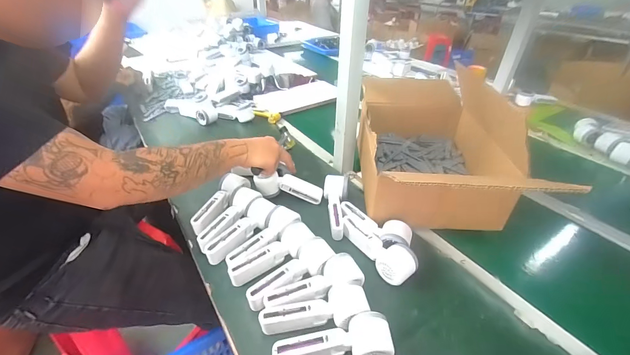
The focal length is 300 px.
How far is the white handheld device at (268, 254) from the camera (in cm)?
55.3
